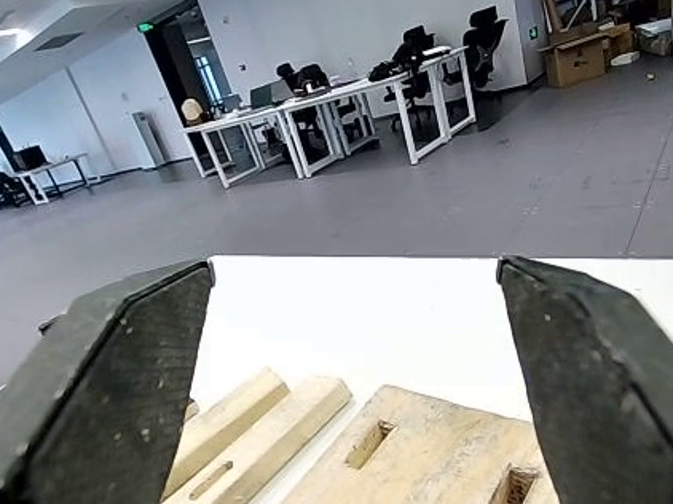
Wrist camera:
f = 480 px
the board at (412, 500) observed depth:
0.250 m.
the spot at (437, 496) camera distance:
0.246 m.
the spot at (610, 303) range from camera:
0.064 m.
